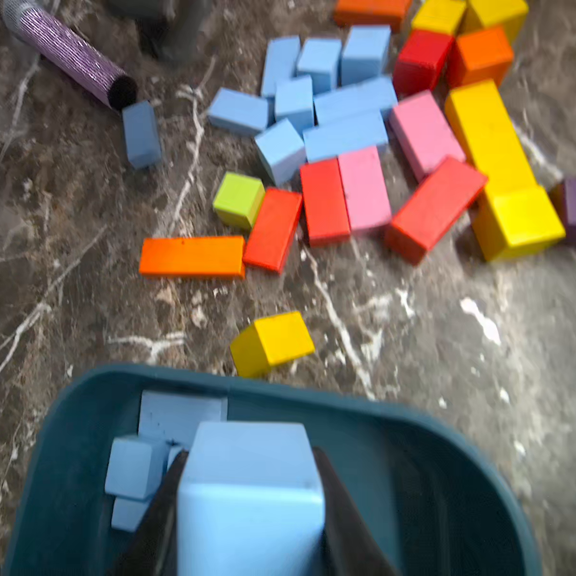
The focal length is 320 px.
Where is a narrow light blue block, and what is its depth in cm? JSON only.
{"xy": [318, 61], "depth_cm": 26.1}
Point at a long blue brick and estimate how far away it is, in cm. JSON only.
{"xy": [373, 94], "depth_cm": 25.6}
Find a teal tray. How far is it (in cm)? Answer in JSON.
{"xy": [434, 498], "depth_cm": 18.4}
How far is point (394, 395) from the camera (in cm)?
20.7
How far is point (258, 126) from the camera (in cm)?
27.8
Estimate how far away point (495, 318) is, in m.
0.204
